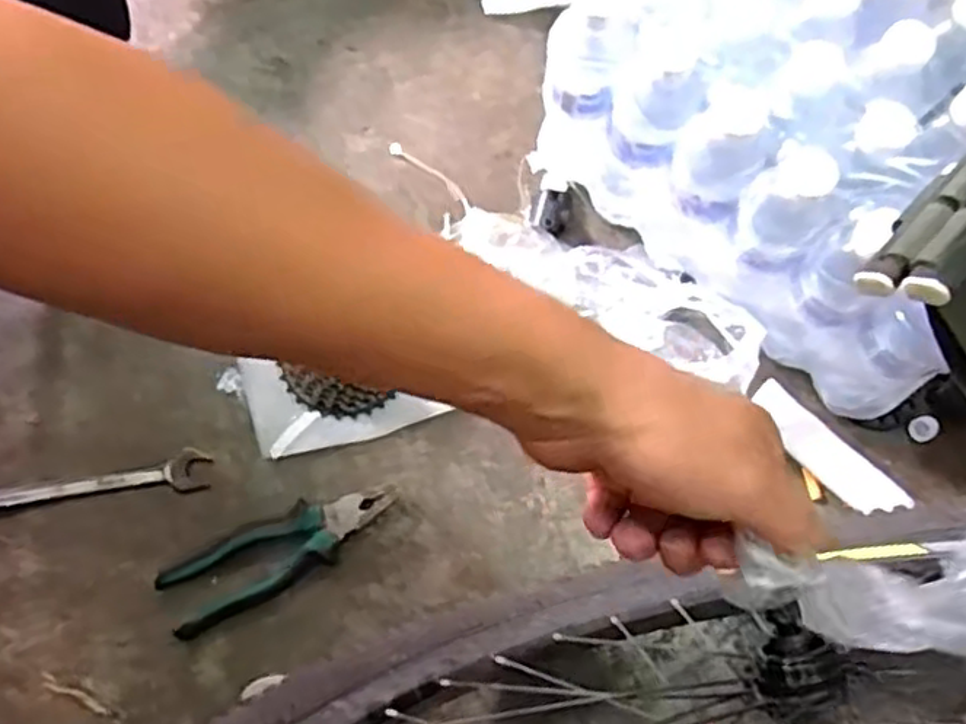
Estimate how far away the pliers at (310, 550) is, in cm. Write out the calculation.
Edges: (178, 625), (375, 520)
Real size across the line of sight ≈ 17.2 cm
Size in the image = √((375 − 178)² + (625 − 520)²) = 223 px
Focal length ≈ 880 px
Distance = focal length × real size ÷ size in the image = 880 × 17.2 ÷ 223 = 67.9 cm
